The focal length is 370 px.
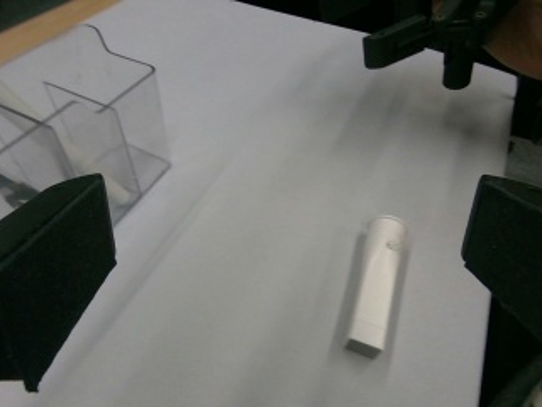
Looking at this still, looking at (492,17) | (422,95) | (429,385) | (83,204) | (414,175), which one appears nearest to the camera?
(83,204)

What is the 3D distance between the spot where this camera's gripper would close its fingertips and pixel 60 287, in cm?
6.6

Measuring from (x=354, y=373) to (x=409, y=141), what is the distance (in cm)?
21.2

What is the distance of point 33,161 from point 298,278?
0.166 metres

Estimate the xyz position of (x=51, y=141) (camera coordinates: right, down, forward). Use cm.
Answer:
(-11.2, -3.2, 18.4)

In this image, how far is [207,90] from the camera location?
1.220ft

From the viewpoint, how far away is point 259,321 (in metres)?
0.222

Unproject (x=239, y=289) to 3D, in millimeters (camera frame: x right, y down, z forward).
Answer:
(-20, 55, 235)

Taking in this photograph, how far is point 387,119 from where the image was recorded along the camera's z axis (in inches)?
13.85

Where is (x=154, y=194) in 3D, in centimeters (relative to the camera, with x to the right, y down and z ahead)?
(-9.0, -0.7, 28.2)

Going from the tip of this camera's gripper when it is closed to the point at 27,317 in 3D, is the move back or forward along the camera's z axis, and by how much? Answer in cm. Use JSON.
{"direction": "back", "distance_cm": 5.2}

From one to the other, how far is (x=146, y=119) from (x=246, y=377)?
17.4 centimetres

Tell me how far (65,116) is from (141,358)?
0.138m

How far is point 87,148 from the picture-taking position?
0.207 metres

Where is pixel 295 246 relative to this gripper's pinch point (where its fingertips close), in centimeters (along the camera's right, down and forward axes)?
(1.0, 2.8, 14.5)

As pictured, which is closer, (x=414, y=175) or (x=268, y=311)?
(x=268, y=311)

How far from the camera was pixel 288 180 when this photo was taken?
29.8 cm

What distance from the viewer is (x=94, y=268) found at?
0.257ft

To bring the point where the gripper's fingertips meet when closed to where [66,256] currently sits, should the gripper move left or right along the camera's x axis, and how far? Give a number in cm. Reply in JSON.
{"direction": "left", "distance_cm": 4.6}

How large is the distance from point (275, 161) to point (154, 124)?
102mm

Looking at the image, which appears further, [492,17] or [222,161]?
[222,161]

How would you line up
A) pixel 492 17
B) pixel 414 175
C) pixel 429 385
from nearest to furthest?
1. pixel 429 385
2. pixel 492 17
3. pixel 414 175

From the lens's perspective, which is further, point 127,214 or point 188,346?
point 127,214

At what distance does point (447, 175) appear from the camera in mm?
308

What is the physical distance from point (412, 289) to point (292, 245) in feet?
0.273

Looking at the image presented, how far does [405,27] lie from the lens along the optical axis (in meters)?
0.234

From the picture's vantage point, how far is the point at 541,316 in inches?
2.86
